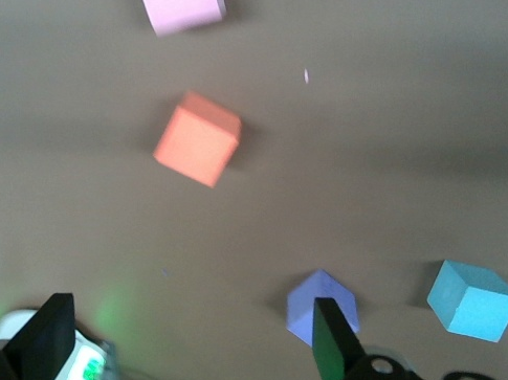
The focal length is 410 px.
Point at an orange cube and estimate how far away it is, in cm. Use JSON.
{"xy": [197, 146], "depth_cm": 38.9}
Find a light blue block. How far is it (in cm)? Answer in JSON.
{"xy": [473, 303], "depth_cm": 43.9}
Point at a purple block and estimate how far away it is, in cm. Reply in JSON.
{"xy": [319, 285], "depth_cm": 48.9}
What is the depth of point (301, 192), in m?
0.47
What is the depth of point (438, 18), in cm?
37.7
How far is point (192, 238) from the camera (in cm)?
51.0
